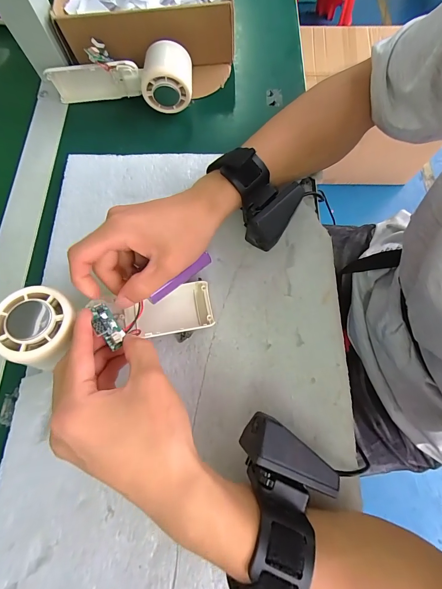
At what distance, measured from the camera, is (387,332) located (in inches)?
15.16

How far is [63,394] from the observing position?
195mm

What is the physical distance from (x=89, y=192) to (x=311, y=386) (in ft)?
0.96

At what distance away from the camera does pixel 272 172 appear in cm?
28.0

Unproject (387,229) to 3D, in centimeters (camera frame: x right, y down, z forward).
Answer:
(27.0, -10.8, 48.1)

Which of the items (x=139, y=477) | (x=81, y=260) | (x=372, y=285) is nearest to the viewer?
(x=139, y=477)

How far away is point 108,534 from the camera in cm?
25.6

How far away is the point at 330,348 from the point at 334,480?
0.10 m

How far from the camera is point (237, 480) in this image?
0.858 feet

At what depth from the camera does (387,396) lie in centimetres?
43.3

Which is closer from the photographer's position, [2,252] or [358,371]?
[2,252]

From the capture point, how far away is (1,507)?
10.22 inches

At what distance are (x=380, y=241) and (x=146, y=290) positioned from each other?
15.22 inches

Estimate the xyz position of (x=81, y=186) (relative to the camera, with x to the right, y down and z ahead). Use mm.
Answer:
(-150, -119, 323)

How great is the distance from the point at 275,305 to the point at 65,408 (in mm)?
181

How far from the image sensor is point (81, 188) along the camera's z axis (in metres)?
0.32

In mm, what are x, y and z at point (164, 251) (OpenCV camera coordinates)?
(-43, -35, 236)

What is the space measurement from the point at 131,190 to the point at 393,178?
1.12 meters

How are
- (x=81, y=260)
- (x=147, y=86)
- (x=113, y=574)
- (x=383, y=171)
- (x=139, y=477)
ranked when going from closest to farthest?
(x=139, y=477), (x=81, y=260), (x=113, y=574), (x=147, y=86), (x=383, y=171)

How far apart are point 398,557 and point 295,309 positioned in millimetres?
173

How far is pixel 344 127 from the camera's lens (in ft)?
0.95

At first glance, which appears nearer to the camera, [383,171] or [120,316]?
[120,316]
